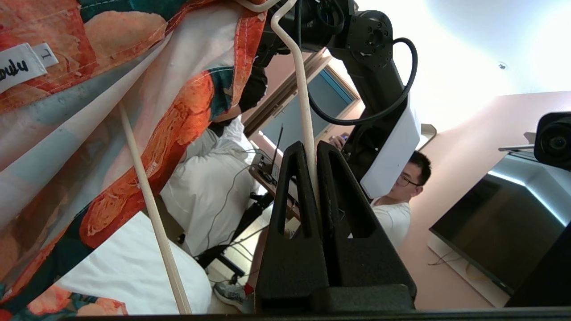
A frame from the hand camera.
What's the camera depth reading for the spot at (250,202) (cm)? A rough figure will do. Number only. 146
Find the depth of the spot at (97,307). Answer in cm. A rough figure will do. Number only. 43
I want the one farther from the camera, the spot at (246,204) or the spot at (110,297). spot at (246,204)
